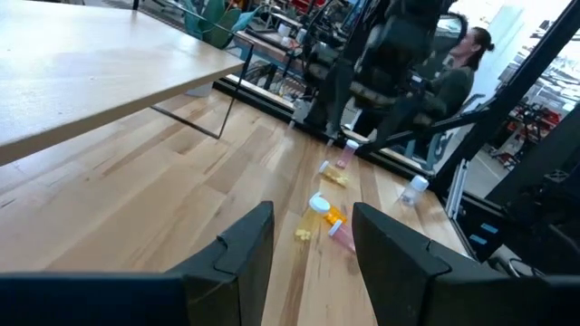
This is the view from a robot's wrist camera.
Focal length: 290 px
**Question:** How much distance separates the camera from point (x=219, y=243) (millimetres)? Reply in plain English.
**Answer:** The distance from the camera to point (x=219, y=243) comes out to 72mm.

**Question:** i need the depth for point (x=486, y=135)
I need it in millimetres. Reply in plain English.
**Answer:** Relative to the camera, point (x=486, y=135) sits at a depth of 677mm.

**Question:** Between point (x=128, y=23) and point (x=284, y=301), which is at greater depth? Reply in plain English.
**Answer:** Between point (x=128, y=23) and point (x=284, y=301), the object deeper in the scene is point (x=128, y=23).

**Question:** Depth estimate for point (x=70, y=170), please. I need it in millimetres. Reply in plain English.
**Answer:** In camera coordinates, point (x=70, y=170) has a depth of 331mm.

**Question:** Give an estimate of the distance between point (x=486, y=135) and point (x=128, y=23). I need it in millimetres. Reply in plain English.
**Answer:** Point (x=128, y=23) lies at a distance from point (x=486, y=135) of about 740mm.

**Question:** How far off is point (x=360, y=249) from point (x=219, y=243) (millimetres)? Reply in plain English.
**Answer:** A straight line from point (x=219, y=243) to point (x=360, y=249) would be 47mm long.

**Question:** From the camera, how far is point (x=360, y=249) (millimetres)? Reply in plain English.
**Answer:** Seen from the camera, point (x=360, y=249) lies at a depth of 96mm.

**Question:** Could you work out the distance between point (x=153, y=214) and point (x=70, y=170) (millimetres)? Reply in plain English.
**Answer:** The straight-line distance between point (x=153, y=214) and point (x=70, y=170) is 109mm.

